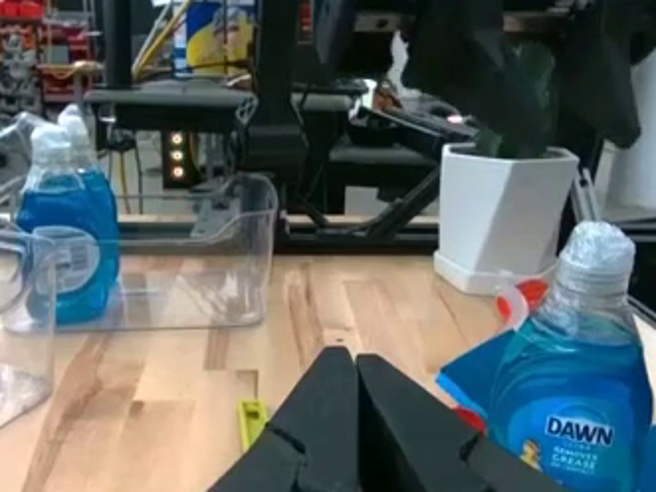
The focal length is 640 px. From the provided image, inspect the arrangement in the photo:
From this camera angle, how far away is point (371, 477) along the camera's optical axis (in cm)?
8.5

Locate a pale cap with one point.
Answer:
(597, 258)

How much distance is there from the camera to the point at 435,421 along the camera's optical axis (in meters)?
0.08

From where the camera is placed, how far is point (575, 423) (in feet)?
0.94

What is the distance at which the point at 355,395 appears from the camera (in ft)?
0.28

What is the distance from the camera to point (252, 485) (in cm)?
6.1

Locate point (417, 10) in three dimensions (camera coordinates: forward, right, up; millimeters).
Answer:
(291, 39, 105)

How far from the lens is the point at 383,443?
8.0 centimetres

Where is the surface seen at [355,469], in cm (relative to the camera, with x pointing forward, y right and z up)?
(6.6, 0.3, -2.3)

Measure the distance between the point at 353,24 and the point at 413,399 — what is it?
23.3 centimetres

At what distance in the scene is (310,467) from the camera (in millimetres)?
65

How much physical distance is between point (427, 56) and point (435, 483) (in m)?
0.26

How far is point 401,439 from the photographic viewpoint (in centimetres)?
7.4
